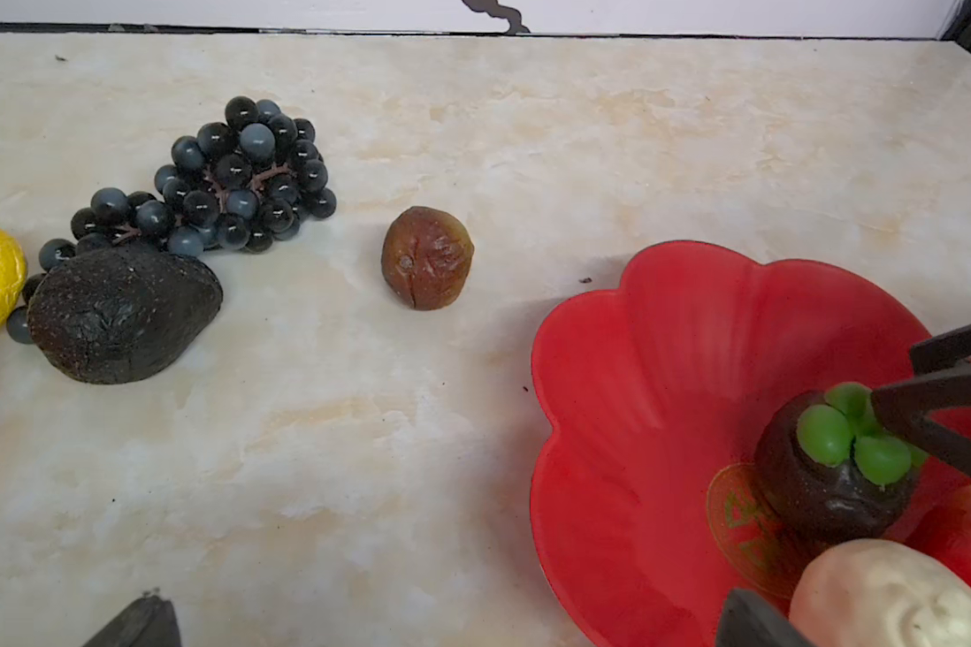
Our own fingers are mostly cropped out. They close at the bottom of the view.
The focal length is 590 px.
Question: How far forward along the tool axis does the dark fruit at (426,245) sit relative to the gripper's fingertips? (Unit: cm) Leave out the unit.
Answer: 22.4

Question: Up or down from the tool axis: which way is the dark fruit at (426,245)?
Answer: down

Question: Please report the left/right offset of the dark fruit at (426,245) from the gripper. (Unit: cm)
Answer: left 0.5

